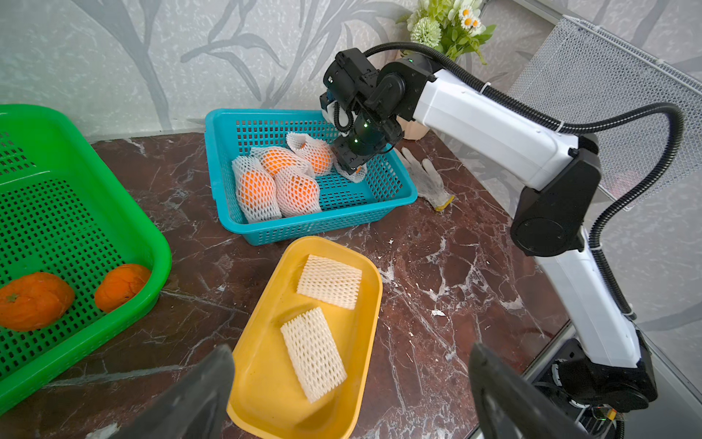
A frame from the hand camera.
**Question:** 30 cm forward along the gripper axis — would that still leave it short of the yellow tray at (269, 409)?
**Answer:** No.

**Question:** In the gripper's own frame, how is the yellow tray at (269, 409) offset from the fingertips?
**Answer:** Left by 4.1 in / down by 10.4 in / forward by 4.7 in.

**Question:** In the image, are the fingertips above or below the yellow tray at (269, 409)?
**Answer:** Above.

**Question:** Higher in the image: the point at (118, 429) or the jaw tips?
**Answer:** The jaw tips.

